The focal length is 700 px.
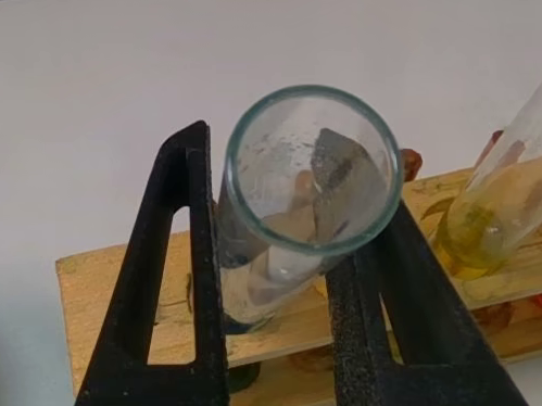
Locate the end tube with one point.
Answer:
(315, 167)

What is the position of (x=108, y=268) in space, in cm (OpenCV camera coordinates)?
(-4.0, 1.6, 16.8)

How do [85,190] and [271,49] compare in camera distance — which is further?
[271,49]

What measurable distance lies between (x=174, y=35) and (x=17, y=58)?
72 mm

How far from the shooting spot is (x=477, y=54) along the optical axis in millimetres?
317

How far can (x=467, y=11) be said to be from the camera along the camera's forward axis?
0.328 m

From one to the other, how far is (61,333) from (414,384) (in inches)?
7.71

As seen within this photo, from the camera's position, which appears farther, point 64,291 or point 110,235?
point 110,235

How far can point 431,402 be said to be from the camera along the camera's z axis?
0.078 metres

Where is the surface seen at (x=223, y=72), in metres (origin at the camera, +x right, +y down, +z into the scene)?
(-0.022, -0.058, 0.306)

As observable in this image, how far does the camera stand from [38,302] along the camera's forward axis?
255 mm

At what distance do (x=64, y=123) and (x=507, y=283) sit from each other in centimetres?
19.4

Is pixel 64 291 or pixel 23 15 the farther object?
pixel 23 15

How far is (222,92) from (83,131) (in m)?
0.062

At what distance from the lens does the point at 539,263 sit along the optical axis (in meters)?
0.176

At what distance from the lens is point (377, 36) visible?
320 mm

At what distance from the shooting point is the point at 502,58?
316mm

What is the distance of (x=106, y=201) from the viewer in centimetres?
27.6
